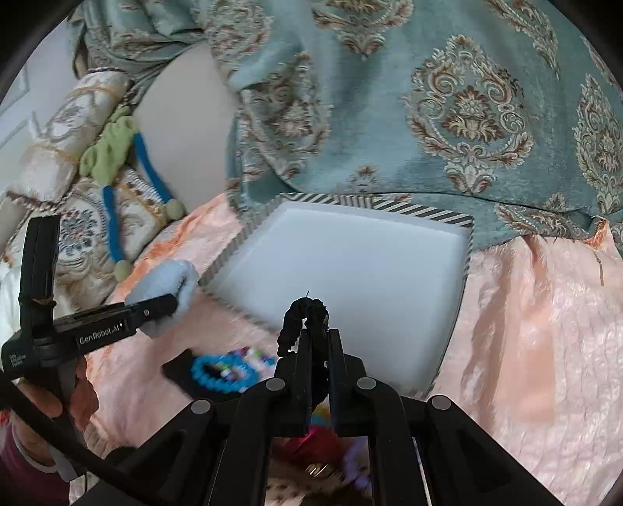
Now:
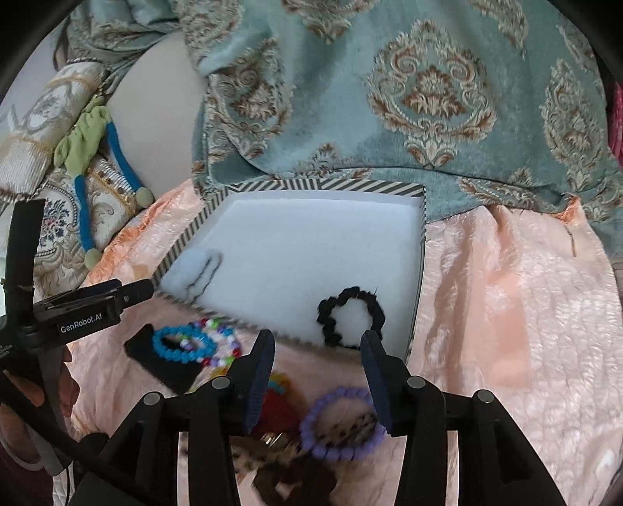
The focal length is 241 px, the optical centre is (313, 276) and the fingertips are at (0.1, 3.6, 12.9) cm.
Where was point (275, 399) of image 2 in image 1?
[320, 433]
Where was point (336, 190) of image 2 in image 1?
[385, 211]
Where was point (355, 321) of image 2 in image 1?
[392, 354]
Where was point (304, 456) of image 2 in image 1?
[346, 486]
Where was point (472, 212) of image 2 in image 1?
[510, 244]
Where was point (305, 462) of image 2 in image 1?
[347, 492]
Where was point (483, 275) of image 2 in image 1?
[519, 311]
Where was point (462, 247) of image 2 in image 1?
[500, 283]
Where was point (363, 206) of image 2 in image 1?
[409, 231]
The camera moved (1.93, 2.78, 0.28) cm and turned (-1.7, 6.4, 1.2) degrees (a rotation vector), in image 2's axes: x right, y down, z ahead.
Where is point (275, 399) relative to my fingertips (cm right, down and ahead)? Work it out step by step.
Match in image 1: (320, 433)
Lens distortion: too large to triangulate
Depth by eye ≈ 15.9 cm
Right of the camera ≈ -2.8 cm
Down from the camera ≈ 9.0 cm
Offset = (right, down, depth) − fingertips = (-2.8, 9.0, 15.9) − (0.1, 3.6, 12.9) = (-2.9, 5.4, 3.0) cm
Between the fingers? no
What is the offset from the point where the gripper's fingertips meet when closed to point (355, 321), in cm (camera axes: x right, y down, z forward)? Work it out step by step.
Match in image 1: (392, 354)
Lens distortion: too large to triangulate
Depth by eye ≈ 21.5 cm
Right of the camera ≈ 3.9 cm
Down from the camera ≈ 4.1 cm
Offset = (right, down, depth) − fingertips = (3.9, 4.1, 21.5) − (0.1, 3.6, 12.9) = (3.8, 0.5, 8.6) cm
Between the fingers? no
